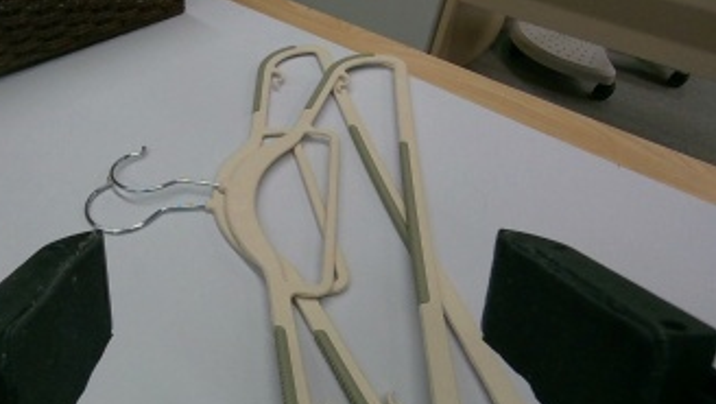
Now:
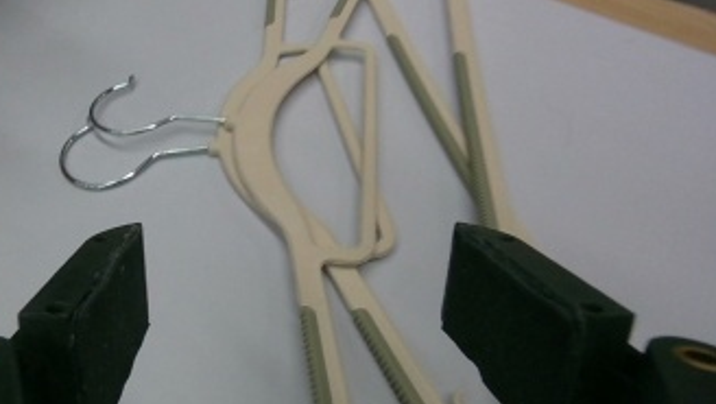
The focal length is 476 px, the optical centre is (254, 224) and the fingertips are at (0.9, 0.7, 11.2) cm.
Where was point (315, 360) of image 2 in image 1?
[284, 364]
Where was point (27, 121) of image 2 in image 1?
[57, 177]
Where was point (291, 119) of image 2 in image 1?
[271, 186]
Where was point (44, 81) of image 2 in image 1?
[72, 147]
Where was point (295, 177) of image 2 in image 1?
[273, 231]
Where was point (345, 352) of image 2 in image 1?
[307, 361]
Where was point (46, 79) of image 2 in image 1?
[74, 145]
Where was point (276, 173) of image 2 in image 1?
[258, 227]
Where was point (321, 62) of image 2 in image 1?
[296, 143]
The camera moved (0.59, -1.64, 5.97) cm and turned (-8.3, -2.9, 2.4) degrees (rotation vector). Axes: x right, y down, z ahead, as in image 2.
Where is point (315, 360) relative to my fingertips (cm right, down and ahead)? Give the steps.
Match in image 1: (284, 364)
Lens distortion: small
Corrected for the turn = (284, 364) rotated by (8.3, 2.9, -2.4) degrees = (311, 290)
Disparity in y = 290 - 360 = -70 px
Pixels from centre = 290 - 224 = 66 px
Depth = (focal length * move down - pixels from centre * move ahead) / disparity = (476 * (-1.64) - 66 * 5.97) / (-70) = (-780.64 - 394.02) / (-70) = -1174.66 / (-70) = 16.8 cm
Right of the camera = (x - centre x) * depth / focal length = (315 - 254) * 16.8 / 476 = 2.2 cm
Down from the camera = (y - centre y) * depth / focal length = (360 - 224) * 16.8 / 476 = 4.8 cm
From the fingertips = (right, down, depth) - fingertips = (2.2, 4.8, 16.8) - (0.9, 0.7, 11.2) = (1.3, 4.1, 5.6) cm
Is that point where the fingertips would close? no
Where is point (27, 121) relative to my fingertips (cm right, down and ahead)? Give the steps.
Match in image 1: (57, 177)
Lens distortion: small
Corrected for the turn = (57, 177) rotated by (8.3, 2.9, -2.4) degrees = (77, 115)
Disparity in x = 77 - 27 = 50 px
Pixels from centre = 77 - 254 = -177 px
Depth = (focal length * move right - pixels from centre * move ahead) / disparity = (476 * 0.59 - (-177) * 5.97) / 50 = (280.84 - (-1056.69)) / 50 = 1337.53 / 50 = 26.8 cm
Right of the camera: about -12.9 cm
Down from the camera: about -5.9 cm
From the fingertips = (right, down, depth) - fingertips = (-12.9, -5.9, 26.8) - (0.9, 0.7, 11.2) = (-13.8, -6.6, 15.6) cm
Is that point where the fingertips would close? no
